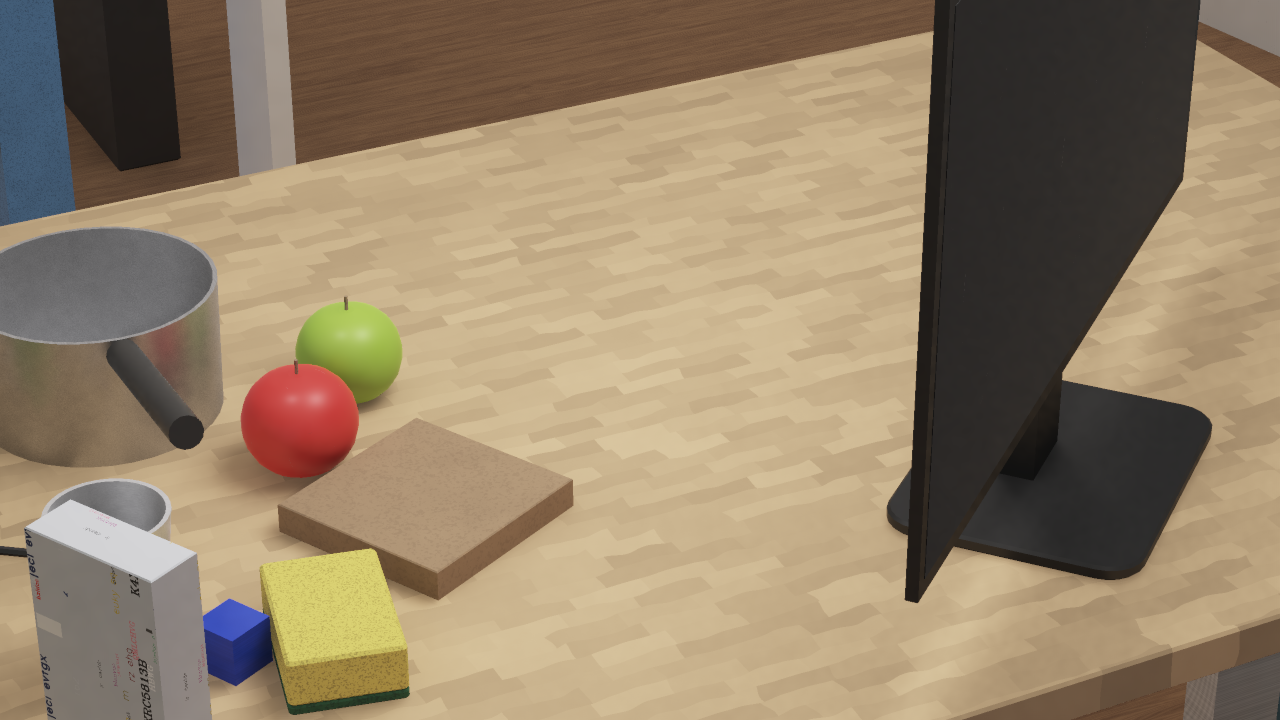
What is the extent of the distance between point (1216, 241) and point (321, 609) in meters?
0.835

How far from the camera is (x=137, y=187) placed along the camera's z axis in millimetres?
4481

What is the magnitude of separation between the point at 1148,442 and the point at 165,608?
0.731 m

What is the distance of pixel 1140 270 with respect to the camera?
219.0cm

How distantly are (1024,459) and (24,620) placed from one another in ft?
2.113

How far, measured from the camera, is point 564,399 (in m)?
2.024

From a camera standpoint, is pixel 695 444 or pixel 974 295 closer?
pixel 974 295

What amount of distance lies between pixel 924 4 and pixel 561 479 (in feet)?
10.945

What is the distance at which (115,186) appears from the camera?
448.4 cm

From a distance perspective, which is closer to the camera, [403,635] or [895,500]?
[403,635]

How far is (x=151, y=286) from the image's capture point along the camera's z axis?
205.9 cm

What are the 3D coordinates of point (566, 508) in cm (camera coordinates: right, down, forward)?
(-4.8, 9.6, 189.7)

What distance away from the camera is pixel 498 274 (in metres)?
2.186

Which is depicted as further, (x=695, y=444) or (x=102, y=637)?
(x=695, y=444)

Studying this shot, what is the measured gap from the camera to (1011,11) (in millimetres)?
1589

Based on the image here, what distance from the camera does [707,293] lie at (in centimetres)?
215.9

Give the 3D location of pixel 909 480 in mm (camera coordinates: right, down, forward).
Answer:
(176, 79, 1911)

